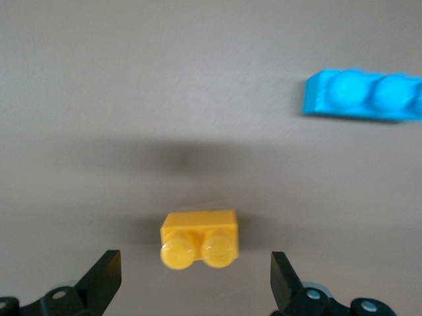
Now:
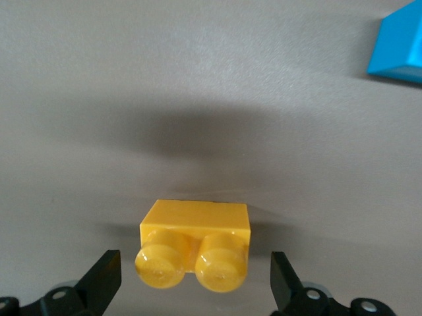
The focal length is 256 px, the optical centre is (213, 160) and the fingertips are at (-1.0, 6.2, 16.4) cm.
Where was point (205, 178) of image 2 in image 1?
[202, 193]
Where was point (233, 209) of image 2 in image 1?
[225, 214]
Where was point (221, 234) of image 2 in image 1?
[217, 228]
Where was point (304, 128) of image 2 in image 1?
[267, 152]
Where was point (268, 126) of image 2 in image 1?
[243, 153]
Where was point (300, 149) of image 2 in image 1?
[266, 167]
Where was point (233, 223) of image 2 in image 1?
[225, 221]
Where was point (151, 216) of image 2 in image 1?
[167, 223]
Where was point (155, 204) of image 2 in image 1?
[168, 215]
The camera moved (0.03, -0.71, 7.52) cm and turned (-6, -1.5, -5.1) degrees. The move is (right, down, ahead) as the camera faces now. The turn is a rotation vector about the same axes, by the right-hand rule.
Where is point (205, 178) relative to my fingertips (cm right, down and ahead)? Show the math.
Same point in image 1: (202, 193)
Lens distortion: small
Without the rotation = (202, 193) rotated by (6, 1.5, 5.1) degrees = (207, 165)
Parallax in y = 165 − 178 = -13 px
Pixels from centre = 165 − 160 = 5 px
Depth = (focal length × move down − pixels from centre × move ahead) ÷ parallax = (256 × (-0.71) − 5 × 7.52) ÷ (-13) = (-181.76 − 37.6) ÷ (-13) = -219.36 ÷ (-13) = 16.9 cm
Right of the camera = (x − centre x) × depth ÷ focal length = (205 − 213) × 16.9 ÷ 256 = -0.5 cm
Down from the camera = (y − centre y) × depth ÷ focal length = (178 − 160) × 16.9 ÷ 256 = 1.2 cm
From the fingertips = (right, down, depth) − fingertips = (-0.5, 1.2, 16.9) − (-1.0, 6.2, 16.4) = (0.5, -5.0, 0.5) cm
Would closing now pinch that exact spot? no
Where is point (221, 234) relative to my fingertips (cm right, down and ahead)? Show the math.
Same point in image 1: (217, 228)
Lens distortion: small
Without the rotation = (217, 228) rotated by (6, 1.5, 5.1) degrees = (219, 200)
Parallax in y = 200 − 234 = -34 px
Pixels from centre = 200 − 160 = 40 px
Depth = (focal length × move down − pixels from centre × move ahead) ÷ parallax = (256 × (-0.71) − 40 × 7.52) ÷ (-34) = (-181.76 − 300.8) ÷ (-34) = -482.56 ÷ (-34) = 14.2 cm
Right of the camera = (x − centre x) × depth ÷ focal length = (221 − 213) × 14.2 ÷ 256 = 0.4 cm
Down from the camera = (y − centre y) × depth ÷ focal length = (234 − 160) × 14.2 ÷ 256 = 4.1 cm
From the fingertips = (right, down, depth) − fingertips = (0.4, 4.1, 14.2) − (-1.0, 6.2, 16.4) = (1.4, -2.1, -2.2) cm
Would closing now pinch that exact spot? no
